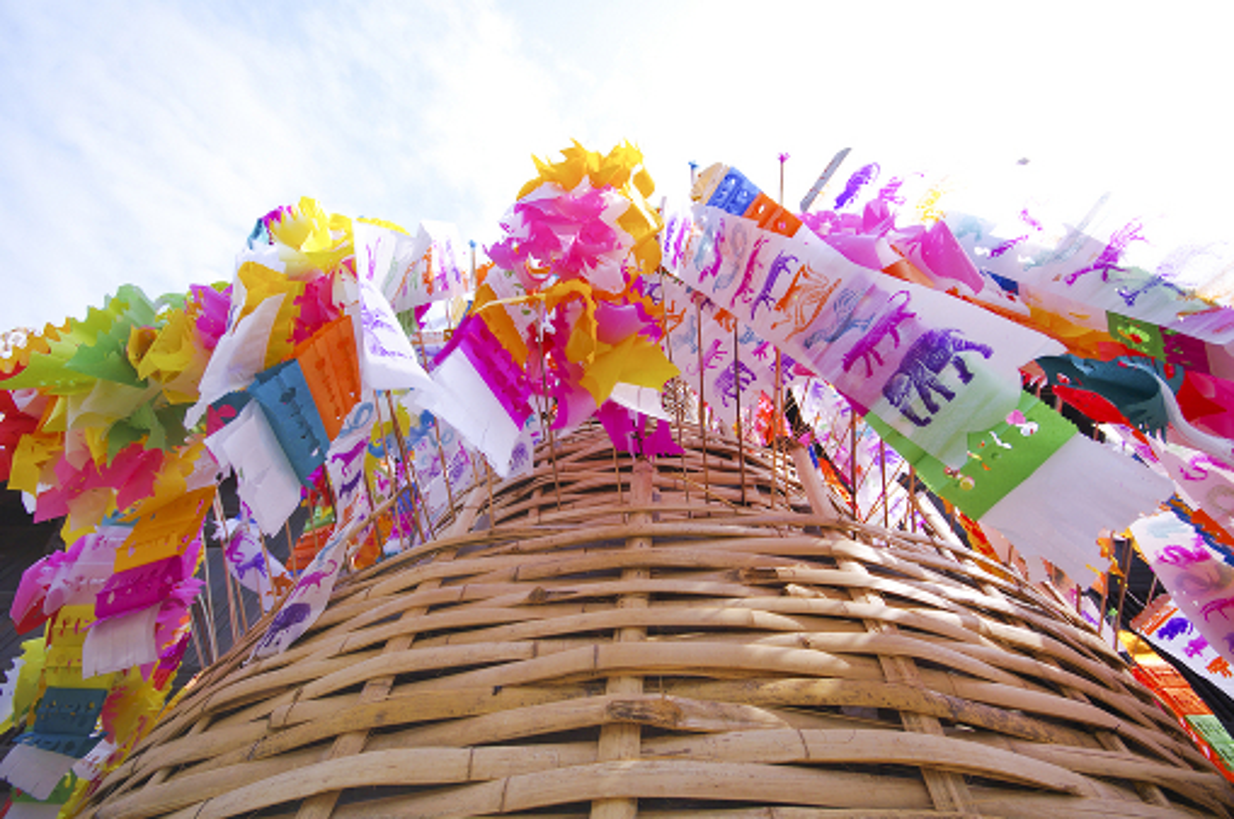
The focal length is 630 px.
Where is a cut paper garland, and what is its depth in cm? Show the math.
Pixel: (907, 369)
Edges: (694, 195), (1126, 524)
Apparent size = √((1126 - 694)² + (524 - 195)²) = 543 px
Real size ≈ 62.1 cm
Distance from the camera = focal length · real size / apparent size = 630 · 62.1 / 543 = 72.0 cm
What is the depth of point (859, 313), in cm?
74.0
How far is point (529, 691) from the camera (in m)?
0.656
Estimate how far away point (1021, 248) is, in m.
0.822
